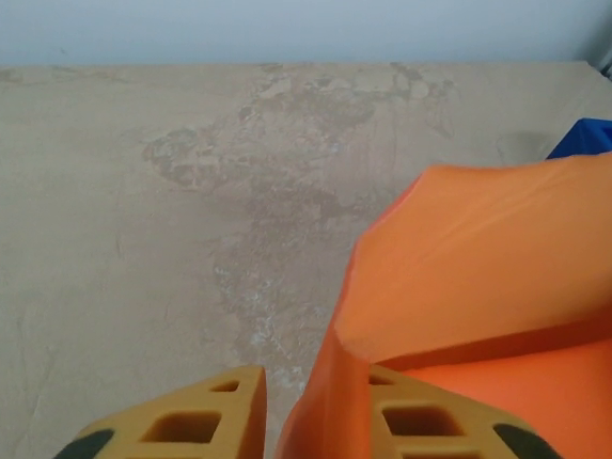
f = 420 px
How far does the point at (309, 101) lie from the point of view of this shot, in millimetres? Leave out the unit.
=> 450
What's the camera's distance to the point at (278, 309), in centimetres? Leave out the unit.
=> 28.8
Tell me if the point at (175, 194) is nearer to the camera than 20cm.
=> nope
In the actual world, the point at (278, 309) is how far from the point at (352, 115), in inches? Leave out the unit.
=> 9.8
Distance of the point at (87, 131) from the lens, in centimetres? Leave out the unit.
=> 36.3
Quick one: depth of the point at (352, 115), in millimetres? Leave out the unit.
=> 448
